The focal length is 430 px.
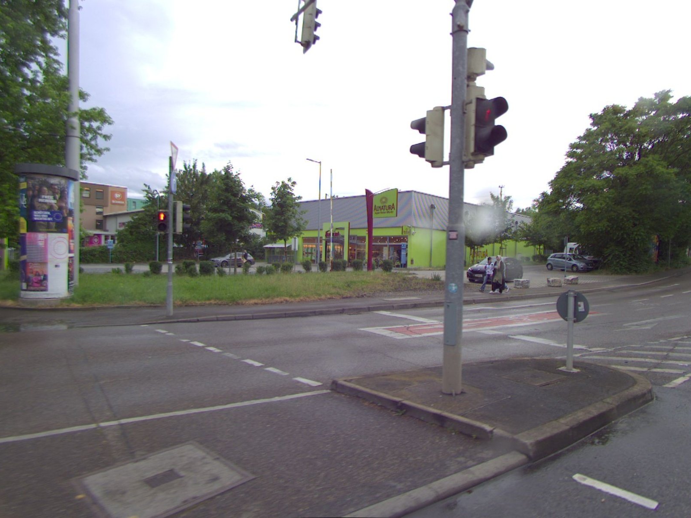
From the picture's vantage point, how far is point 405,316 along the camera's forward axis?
40.2 feet

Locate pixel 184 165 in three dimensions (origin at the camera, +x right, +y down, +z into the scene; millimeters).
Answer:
(-20478, -11444, 54107)

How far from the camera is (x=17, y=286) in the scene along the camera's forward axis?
1386 cm

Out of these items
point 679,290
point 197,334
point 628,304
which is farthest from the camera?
point 679,290

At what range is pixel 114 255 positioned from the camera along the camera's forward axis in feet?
161

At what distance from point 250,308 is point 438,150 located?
30.5 feet

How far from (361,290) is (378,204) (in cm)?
1131

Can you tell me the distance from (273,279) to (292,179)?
1246cm

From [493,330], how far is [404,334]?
2.31 m

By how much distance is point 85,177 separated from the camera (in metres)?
17.4

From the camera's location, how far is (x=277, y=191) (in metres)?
28.3

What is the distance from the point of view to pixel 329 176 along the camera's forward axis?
3377 cm

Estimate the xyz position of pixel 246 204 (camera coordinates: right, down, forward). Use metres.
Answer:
(-5.77, -3.05, 24.82)

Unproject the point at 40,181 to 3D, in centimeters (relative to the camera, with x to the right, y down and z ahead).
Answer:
(-911, -223, 1276)

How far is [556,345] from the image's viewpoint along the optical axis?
807 centimetres

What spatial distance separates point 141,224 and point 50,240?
4067cm

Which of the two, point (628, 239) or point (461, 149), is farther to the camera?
point (628, 239)

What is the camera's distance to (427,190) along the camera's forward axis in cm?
4436

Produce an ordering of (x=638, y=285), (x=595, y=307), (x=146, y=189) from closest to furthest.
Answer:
1. (x=595, y=307)
2. (x=638, y=285)
3. (x=146, y=189)

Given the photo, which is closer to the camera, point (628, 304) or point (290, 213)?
point (628, 304)

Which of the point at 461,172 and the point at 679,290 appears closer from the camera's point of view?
the point at 461,172

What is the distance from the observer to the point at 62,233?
519 inches

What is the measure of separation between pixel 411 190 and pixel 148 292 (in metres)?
32.2
